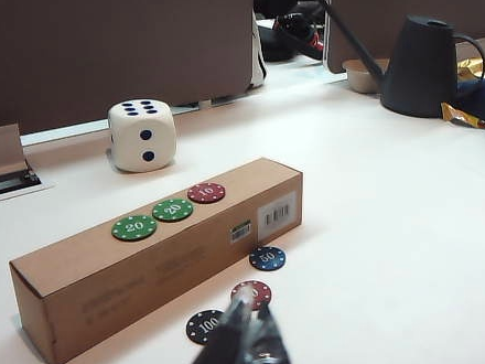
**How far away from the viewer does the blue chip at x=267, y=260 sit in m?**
0.523 metres

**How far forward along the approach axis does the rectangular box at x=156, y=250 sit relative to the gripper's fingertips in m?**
0.264 metres

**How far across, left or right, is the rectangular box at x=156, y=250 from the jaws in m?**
left 0.116 metres

